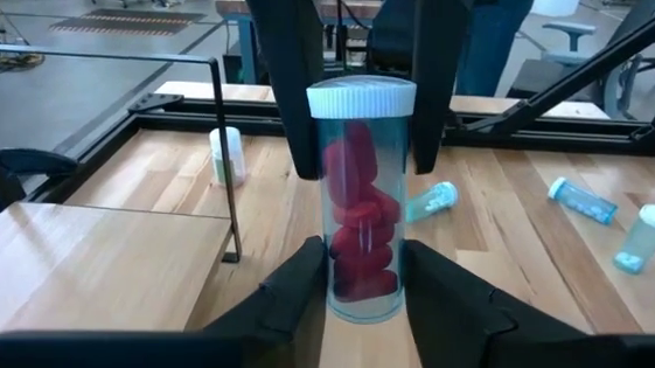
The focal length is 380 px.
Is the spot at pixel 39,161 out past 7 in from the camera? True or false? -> true
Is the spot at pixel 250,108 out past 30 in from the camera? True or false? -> false
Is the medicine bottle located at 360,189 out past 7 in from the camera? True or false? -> false
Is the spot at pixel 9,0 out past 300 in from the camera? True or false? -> false
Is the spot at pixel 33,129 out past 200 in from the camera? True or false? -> false
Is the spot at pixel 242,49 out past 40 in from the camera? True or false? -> true
